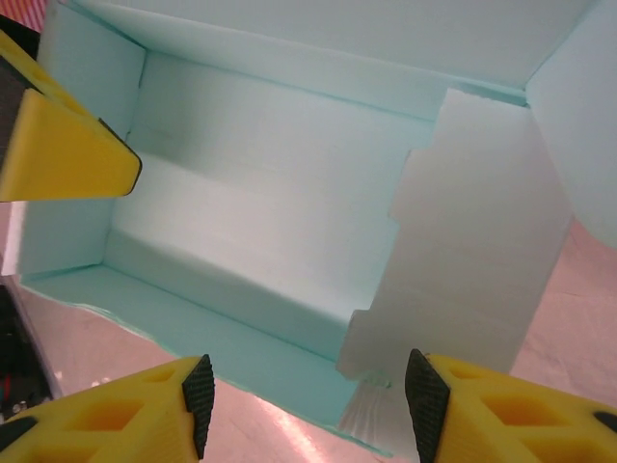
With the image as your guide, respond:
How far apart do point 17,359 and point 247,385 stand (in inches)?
19.01

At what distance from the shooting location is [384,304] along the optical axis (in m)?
0.105

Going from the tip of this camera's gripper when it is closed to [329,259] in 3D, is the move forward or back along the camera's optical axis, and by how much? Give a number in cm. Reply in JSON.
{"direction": "forward", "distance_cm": 5.6}

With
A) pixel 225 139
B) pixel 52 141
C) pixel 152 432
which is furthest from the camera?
pixel 225 139

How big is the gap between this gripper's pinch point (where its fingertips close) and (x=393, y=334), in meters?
0.027

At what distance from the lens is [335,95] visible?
142 mm

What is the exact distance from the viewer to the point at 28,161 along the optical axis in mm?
111

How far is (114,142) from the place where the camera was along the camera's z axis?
12.8 centimetres

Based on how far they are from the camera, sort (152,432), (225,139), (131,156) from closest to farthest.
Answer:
1. (152,432)
2. (131,156)
3. (225,139)

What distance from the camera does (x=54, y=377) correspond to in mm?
442

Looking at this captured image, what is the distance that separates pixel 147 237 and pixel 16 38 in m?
0.095

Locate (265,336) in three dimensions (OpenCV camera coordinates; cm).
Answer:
(-1.6, 4.2, 15.3)

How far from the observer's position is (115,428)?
0.233ft

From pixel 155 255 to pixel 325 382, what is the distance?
0.301 ft

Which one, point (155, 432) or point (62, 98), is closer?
point (155, 432)

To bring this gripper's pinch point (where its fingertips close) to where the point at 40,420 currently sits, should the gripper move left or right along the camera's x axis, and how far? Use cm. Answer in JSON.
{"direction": "left", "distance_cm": 4.5}

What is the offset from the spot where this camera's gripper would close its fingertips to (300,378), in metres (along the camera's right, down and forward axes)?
(-0.003, 0.016, 0.040)

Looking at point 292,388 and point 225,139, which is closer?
point 292,388

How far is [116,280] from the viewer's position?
163 mm

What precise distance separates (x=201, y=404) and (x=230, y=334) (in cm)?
6.3

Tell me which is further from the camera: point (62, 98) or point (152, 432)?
point (62, 98)

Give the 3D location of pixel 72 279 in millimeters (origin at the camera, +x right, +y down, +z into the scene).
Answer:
(-95, 19, 154)

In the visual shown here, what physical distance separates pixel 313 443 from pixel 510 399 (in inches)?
10.43

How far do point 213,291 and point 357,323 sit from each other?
75 mm

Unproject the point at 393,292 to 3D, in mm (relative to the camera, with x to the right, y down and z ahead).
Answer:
(25, 17, 104)

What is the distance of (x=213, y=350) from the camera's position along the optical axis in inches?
5.31

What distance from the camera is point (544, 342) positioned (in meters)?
0.246
